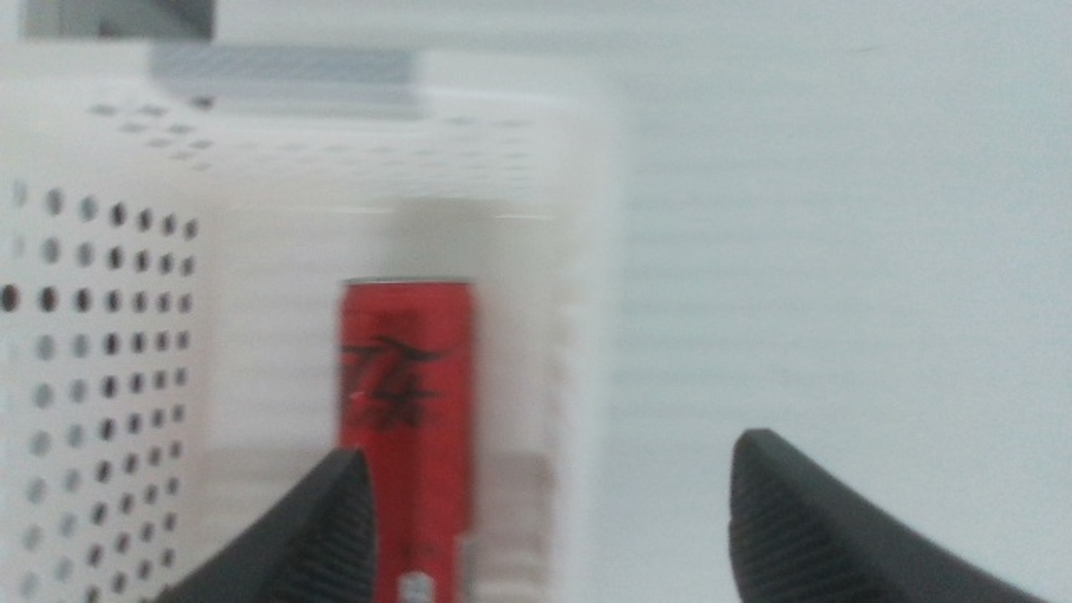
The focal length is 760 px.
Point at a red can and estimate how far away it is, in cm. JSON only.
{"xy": [407, 317], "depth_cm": 27.4}
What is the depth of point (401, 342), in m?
0.273
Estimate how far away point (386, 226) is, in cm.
34.3
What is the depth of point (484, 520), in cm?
33.7
